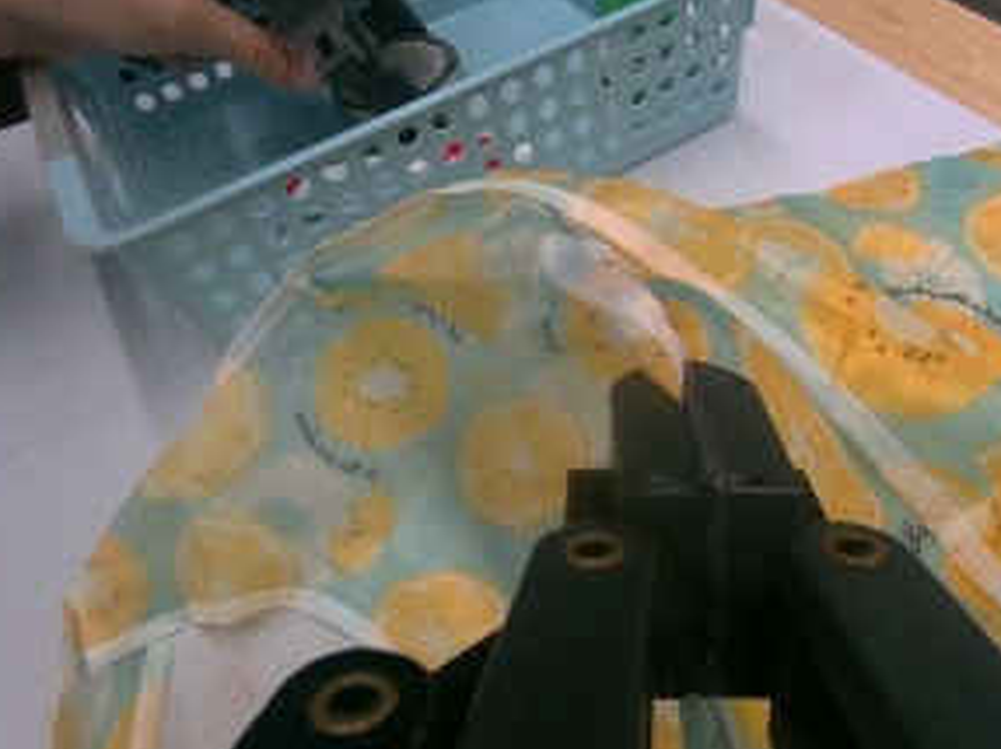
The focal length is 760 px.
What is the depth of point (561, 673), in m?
0.056
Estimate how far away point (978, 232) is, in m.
0.311
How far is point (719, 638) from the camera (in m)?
0.080
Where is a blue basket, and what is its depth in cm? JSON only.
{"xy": [617, 78], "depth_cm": 32.0}
